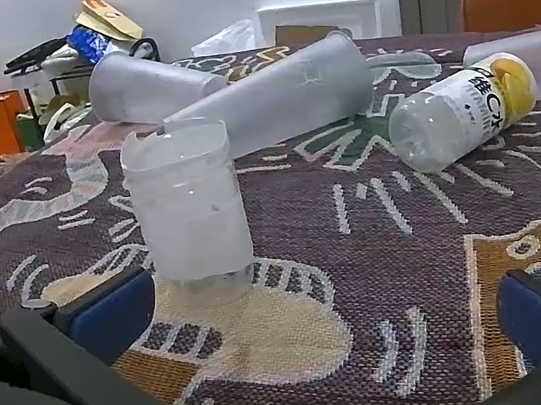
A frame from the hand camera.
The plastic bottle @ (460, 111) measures 5.7cm across.
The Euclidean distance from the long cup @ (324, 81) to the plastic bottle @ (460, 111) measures 13.6cm.
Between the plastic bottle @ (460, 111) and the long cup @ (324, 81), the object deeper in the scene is the long cup.
